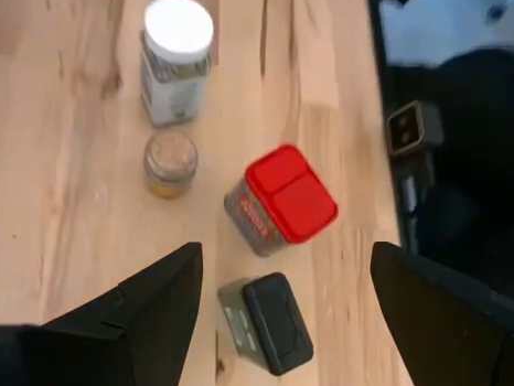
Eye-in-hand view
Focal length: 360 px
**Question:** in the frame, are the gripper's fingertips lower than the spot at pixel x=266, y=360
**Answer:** no

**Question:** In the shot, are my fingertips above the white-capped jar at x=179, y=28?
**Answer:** no

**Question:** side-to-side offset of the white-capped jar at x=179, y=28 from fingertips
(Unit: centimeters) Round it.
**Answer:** 5 cm to the left

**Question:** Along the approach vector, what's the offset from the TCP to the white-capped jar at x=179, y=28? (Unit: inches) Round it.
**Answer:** 6 in

